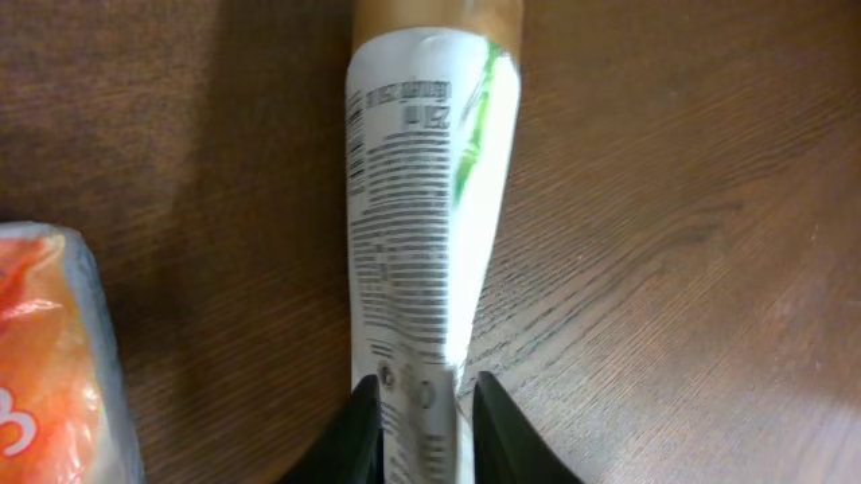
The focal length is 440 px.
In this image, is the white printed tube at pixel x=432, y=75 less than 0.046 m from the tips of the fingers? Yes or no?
No
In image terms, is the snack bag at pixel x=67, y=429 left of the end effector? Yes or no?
Yes
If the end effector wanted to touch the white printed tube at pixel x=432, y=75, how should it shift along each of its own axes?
Right 0.001 m / up 0.063 m / forward 0.033 m
